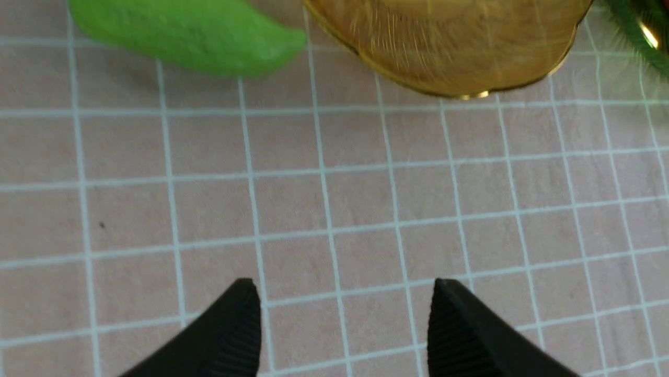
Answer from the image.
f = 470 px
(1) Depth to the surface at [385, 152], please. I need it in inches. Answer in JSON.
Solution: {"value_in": 13.0}
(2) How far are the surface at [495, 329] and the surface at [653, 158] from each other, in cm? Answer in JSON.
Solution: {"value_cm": 40.8}
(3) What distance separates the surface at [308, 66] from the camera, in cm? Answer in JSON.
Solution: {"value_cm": 32.0}
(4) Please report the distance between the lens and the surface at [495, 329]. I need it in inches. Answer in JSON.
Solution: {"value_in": 3.5}
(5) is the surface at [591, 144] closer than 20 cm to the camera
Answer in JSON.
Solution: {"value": false}
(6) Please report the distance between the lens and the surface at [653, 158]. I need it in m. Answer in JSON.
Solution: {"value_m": 0.411}
